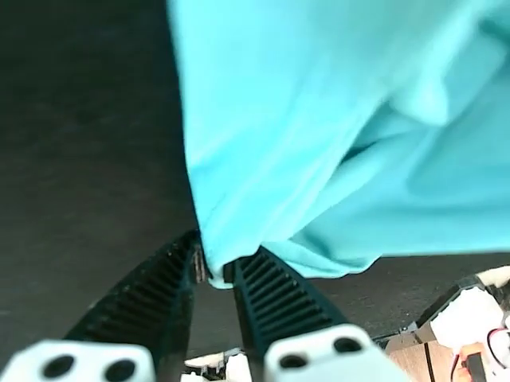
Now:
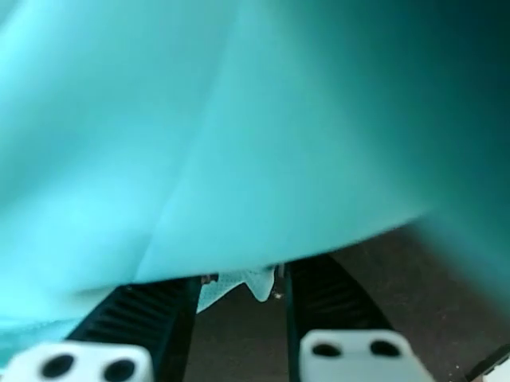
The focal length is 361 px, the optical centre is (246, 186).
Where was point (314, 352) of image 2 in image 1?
on the gripper
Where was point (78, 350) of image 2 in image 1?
on the gripper
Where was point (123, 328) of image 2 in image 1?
on the gripper
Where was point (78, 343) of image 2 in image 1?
on the gripper
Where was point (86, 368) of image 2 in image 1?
on the gripper
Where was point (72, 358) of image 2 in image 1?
on the gripper
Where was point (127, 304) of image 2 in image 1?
on the gripper
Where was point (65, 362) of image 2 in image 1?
on the gripper
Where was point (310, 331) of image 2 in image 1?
on the gripper
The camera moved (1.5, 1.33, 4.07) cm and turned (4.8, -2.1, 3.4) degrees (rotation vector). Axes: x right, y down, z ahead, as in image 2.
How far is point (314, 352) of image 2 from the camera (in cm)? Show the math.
Match in image 1: it moves with the camera, so can't triangulate
Estimated depth ≈ 7.5 cm
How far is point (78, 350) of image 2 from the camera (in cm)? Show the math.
Match in image 1: it moves with the camera, so can't triangulate
Estimated depth ≈ 7.1 cm
